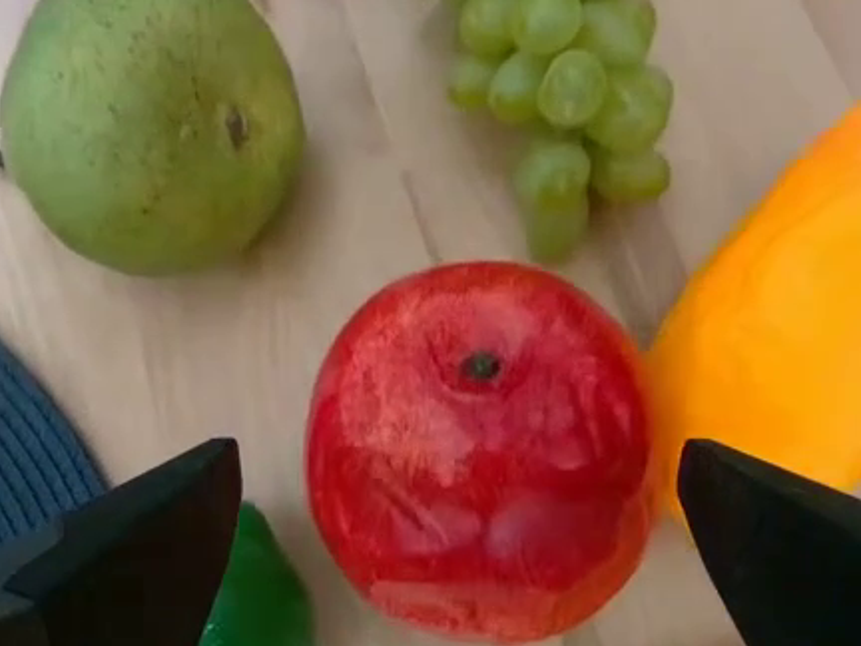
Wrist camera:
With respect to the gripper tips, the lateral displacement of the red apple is 2 millimeters to the right.
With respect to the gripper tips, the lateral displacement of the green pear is 67 millimeters to the left.
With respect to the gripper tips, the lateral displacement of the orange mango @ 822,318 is 77 millimeters to the right.
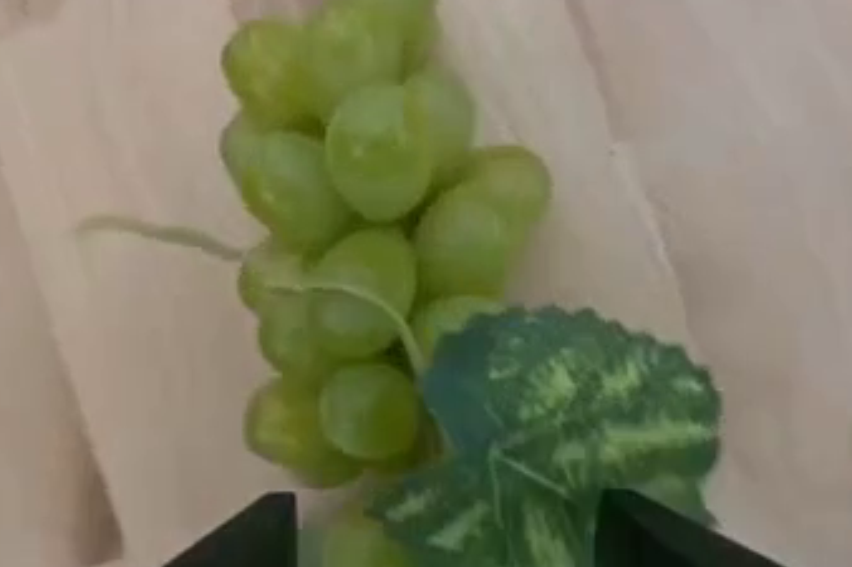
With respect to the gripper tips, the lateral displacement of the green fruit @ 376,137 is 9 millimeters to the left.
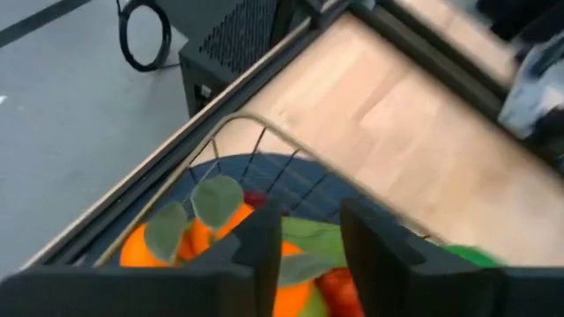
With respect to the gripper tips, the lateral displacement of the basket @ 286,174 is 8 millimeters to the left.
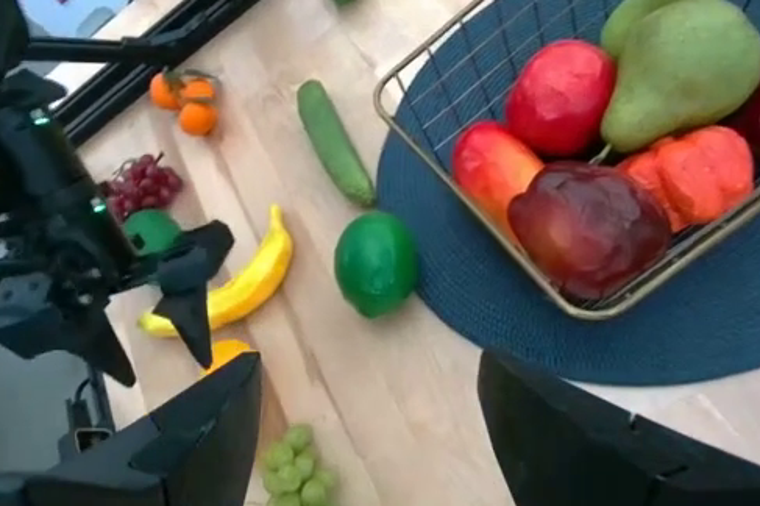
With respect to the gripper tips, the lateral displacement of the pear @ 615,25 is 210 millimeters to the right.
